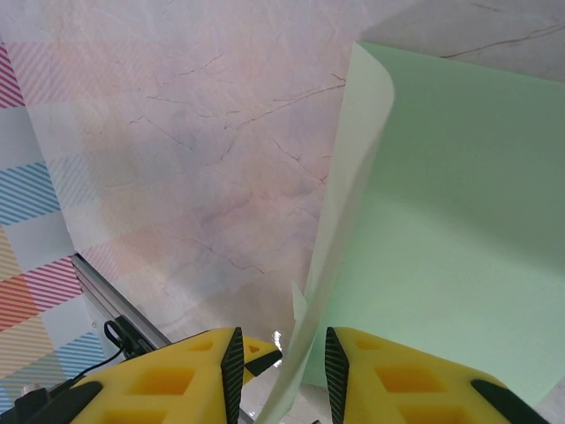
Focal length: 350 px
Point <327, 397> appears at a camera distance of 19.3 cm.
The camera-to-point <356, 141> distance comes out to 12.5 cm.
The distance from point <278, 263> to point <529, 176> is 12.0 cm.
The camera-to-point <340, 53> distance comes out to 11.9 cm.
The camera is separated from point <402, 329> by 13.5 cm.
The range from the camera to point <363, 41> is 11.2 cm.
